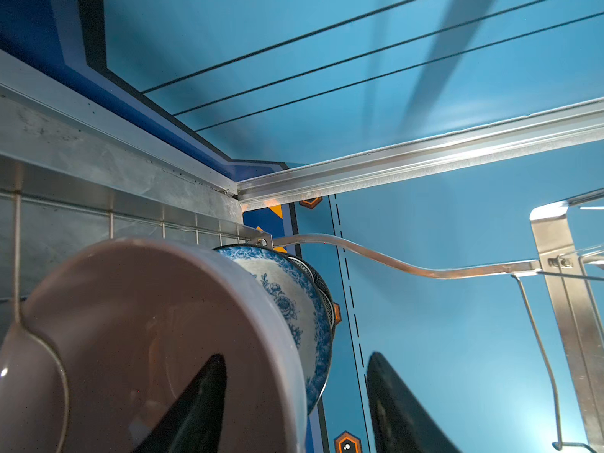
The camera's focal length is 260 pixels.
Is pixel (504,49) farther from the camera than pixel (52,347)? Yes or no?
yes
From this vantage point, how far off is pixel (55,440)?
99 mm
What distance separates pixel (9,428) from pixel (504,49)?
388 mm
